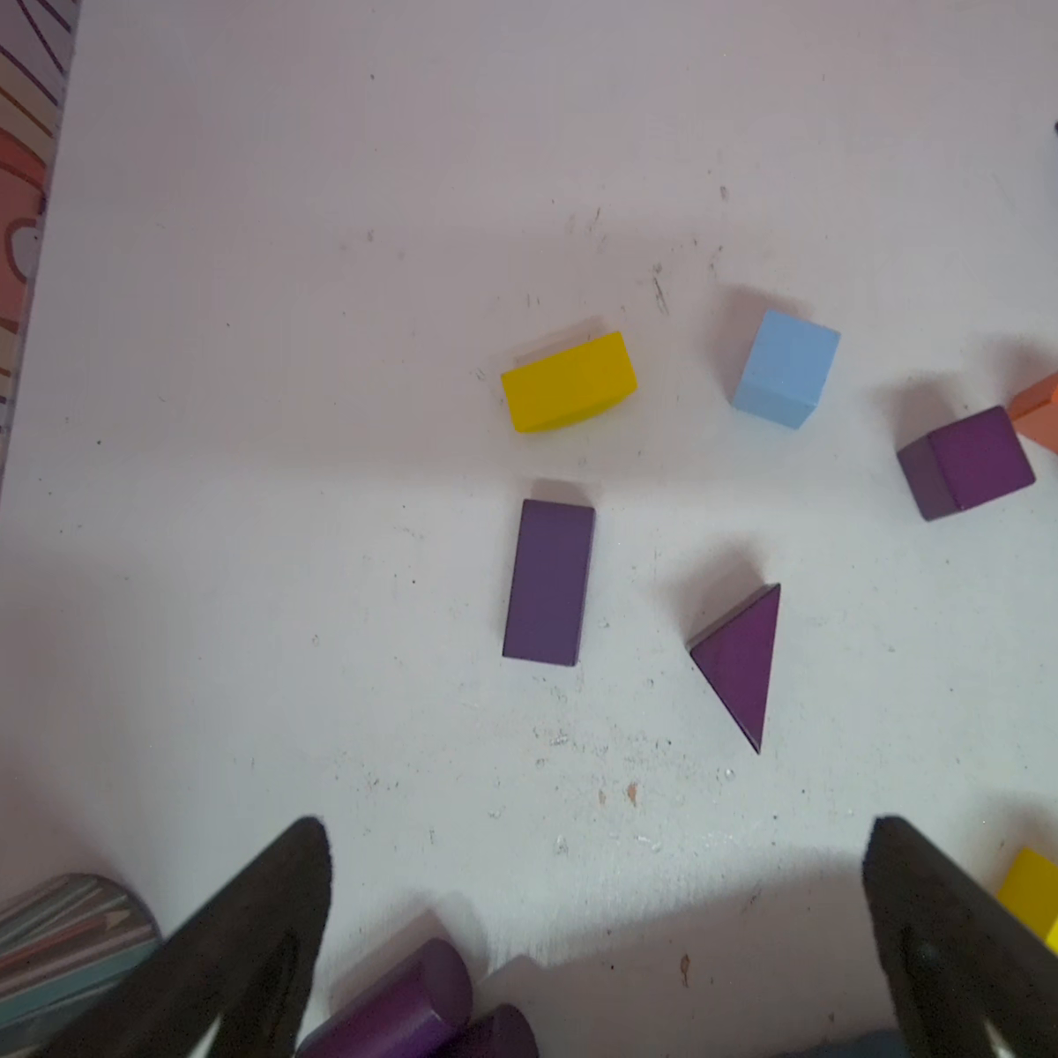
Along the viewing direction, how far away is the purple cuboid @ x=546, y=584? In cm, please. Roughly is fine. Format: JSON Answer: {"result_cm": 24}
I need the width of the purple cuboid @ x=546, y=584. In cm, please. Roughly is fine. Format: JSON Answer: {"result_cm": 3}
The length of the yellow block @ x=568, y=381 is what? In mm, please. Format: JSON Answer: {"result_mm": 53}
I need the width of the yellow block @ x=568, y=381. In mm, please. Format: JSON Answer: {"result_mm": 29}
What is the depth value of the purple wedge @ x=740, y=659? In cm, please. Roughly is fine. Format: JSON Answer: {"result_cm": 21}
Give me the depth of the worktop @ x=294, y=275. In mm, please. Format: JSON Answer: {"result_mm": 278}
